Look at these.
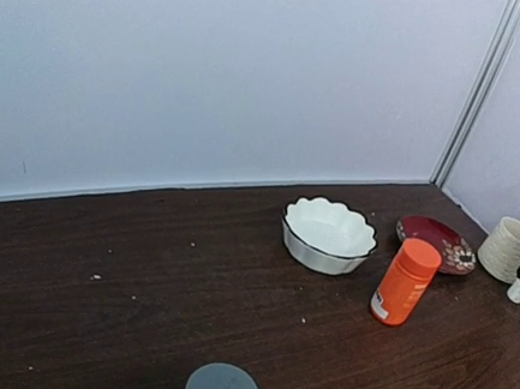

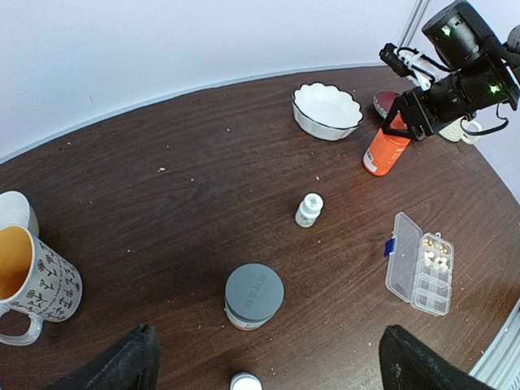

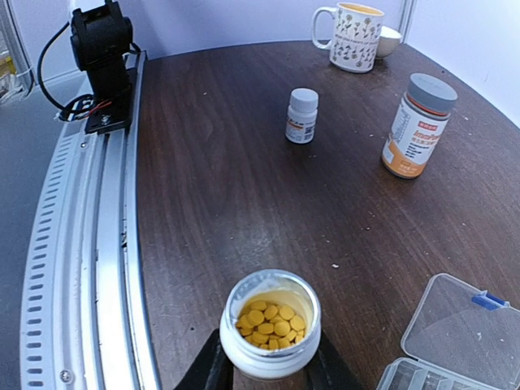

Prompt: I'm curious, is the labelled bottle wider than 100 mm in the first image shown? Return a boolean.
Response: False

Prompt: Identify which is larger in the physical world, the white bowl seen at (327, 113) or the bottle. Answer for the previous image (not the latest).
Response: The white bowl.

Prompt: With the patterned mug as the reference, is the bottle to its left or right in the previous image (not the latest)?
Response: Right.

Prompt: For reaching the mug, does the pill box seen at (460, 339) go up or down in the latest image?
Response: Up.

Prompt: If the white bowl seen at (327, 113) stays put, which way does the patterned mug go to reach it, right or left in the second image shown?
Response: Right.

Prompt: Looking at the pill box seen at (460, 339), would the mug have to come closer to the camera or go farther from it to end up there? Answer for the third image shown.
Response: Closer.

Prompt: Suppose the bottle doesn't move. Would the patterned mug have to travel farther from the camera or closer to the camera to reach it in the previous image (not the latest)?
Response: Farther.

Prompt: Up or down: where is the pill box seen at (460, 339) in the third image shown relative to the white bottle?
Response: Down.

